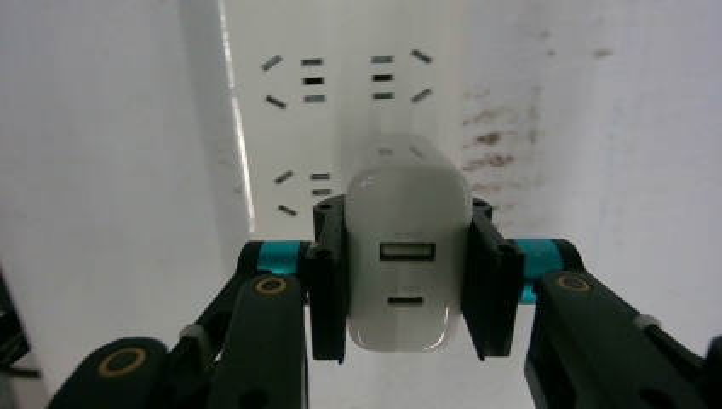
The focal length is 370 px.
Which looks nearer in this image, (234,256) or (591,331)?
(591,331)

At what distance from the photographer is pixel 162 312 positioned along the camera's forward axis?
0.628ft

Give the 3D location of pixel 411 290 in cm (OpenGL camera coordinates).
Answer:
(1.3, -2.2, -9.5)

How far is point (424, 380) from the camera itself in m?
0.212

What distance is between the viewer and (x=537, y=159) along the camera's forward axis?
17.5cm

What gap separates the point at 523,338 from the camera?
205 mm

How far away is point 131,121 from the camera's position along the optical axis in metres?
0.161

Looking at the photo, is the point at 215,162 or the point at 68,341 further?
the point at 68,341

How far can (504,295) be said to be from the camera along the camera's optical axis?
80 mm

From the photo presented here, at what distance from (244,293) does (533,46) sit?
6.24 inches

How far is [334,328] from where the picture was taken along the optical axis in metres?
0.083

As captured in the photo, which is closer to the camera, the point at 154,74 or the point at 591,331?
the point at 591,331

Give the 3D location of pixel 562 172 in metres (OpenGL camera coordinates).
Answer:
(0.098, 0.016, -0.178)

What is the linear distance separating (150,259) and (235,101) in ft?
0.327

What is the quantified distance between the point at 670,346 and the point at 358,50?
117 mm

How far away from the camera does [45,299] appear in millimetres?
187

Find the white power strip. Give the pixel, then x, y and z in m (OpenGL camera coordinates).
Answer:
[341, 84], at (-0.007, 0.044, -0.133)

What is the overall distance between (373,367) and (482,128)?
0.140 meters
